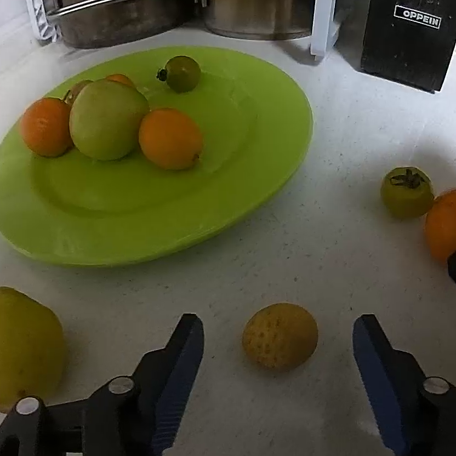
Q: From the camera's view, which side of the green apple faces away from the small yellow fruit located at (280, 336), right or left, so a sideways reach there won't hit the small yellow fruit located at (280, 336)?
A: left
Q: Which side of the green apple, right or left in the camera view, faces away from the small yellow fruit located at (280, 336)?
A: left
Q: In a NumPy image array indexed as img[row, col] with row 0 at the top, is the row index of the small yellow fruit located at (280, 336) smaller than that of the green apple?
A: no
